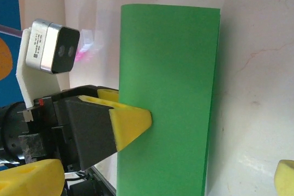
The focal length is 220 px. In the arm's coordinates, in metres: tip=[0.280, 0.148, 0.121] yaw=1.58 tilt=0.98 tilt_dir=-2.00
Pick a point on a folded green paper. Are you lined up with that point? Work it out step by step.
Folded green paper: at (162, 110)
Where the gripper would land, going straight down: (287, 130)
Gap right in the picture ≈ -0.081 m
Gap up in the picture ≈ 0.010 m
Picture right, in the arm's axes = (cos(yaw), sin(yaw)) = (cos(1.58), sin(1.58)) = (-0.009, 1.000)
Picture up, in the arm's axes = (-sin(yaw), cos(yaw)) = (-1.000, -0.009)
Move = gap right × picture right + gap up × picture up = -0.081 × (-0.009, 1.000) + 0.010 × (-1.000, -0.009) = (-0.009, -0.081) m
Goal = tip + move = (0.280, 0.148) + (-0.009, -0.081) = (0.271, 0.067) m
Length of the move = √((-0.009)² + (-0.081)²) = 0.081 m
Lined up (within 0.02 m)? 0.081 ≥ 0.02, so no
